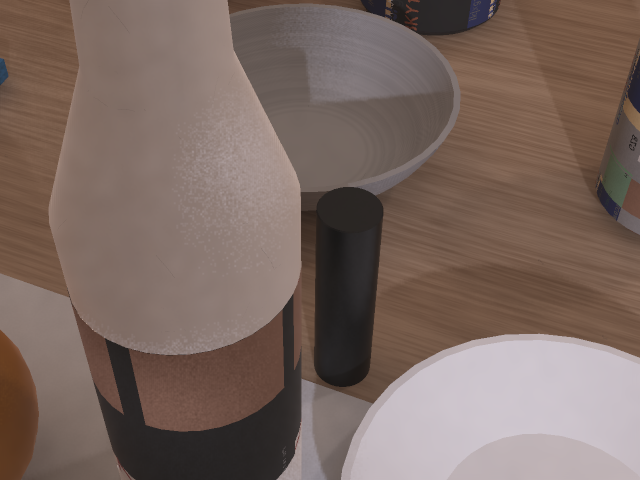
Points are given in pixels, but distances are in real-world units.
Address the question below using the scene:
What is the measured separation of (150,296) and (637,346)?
235mm

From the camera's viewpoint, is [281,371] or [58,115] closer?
[281,371]

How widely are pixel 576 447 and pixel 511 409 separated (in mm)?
26

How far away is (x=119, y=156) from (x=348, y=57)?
0.970 ft

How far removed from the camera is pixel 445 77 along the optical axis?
0.42 meters

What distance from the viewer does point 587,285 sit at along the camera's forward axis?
384 millimetres

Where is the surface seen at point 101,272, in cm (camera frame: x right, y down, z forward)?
(-4.8, 0.7, 19.7)

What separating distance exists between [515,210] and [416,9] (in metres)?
0.15

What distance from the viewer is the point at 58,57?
0.50 m

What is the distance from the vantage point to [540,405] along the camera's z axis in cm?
33.0

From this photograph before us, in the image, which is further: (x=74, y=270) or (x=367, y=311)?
(x=367, y=311)

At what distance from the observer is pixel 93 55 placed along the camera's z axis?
0.17m

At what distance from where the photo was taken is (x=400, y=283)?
384 mm

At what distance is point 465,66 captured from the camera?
49.7 centimetres

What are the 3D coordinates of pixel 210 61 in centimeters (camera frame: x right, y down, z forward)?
(-2.2, -3.5, 17.8)

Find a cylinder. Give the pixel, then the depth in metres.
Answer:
(346, 283), 0.303 metres

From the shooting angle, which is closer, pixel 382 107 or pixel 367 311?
pixel 367 311

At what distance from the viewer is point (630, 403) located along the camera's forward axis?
1.066ft
